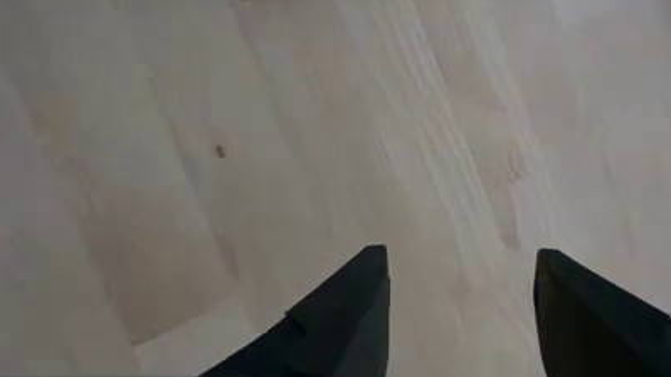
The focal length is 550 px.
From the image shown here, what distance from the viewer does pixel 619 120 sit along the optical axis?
11.96 inches

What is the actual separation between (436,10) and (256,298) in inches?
6.39

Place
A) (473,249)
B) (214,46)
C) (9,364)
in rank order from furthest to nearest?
(473,249) → (214,46) → (9,364)

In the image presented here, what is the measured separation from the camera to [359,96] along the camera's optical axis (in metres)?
0.25

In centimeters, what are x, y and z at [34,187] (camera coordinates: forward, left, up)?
(21.1, 10.7, 0.0)

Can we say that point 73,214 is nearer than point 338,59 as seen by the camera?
Yes

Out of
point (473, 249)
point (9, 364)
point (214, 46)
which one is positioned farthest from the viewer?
point (473, 249)

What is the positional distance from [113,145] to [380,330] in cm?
16.3

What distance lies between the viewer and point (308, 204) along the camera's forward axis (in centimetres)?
24.2

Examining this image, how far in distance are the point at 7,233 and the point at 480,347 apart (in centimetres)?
20.5

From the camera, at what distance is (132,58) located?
0.22 m

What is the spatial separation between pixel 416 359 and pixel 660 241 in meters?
0.17

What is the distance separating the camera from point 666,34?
1.056ft

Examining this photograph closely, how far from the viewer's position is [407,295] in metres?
0.25

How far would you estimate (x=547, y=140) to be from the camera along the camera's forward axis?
0.938 ft

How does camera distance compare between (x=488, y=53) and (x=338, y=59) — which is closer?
(x=338, y=59)

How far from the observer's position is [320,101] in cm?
24.7

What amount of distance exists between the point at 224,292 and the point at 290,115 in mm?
79

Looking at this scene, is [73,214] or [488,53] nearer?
[73,214]

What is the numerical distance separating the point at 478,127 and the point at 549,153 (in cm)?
4.7

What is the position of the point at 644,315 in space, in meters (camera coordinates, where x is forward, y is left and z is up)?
(0.071, -0.043, -0.018)

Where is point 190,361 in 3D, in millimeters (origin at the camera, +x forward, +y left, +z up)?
(223, 56, -68)

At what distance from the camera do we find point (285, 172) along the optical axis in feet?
0.79
